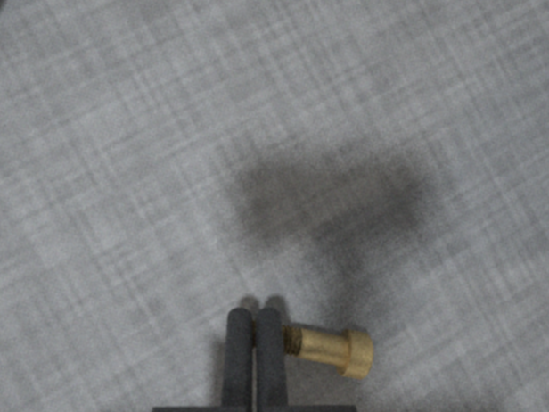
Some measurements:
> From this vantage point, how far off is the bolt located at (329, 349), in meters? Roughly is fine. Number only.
0.12
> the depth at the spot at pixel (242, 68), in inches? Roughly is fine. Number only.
5
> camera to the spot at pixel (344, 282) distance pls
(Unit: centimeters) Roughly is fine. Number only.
13
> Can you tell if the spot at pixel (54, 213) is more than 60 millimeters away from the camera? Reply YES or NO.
YES
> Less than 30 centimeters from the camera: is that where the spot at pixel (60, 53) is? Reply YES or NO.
YES
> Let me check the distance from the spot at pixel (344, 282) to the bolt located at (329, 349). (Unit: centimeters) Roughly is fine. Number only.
2
